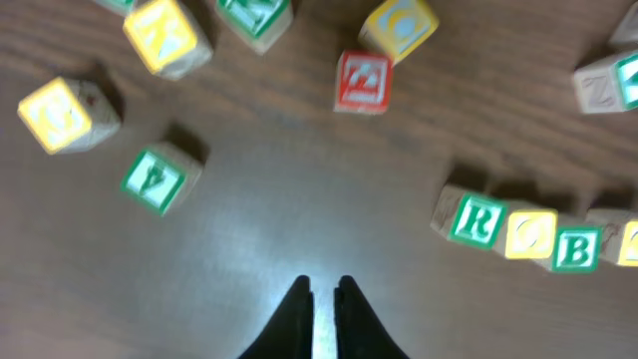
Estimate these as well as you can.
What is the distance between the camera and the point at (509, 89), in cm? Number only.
21
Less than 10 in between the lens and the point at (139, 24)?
yes
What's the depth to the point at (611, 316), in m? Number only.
0.25
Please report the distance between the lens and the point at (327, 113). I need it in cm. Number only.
21
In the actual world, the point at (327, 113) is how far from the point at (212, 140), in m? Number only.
0.08
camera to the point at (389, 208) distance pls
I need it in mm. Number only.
226
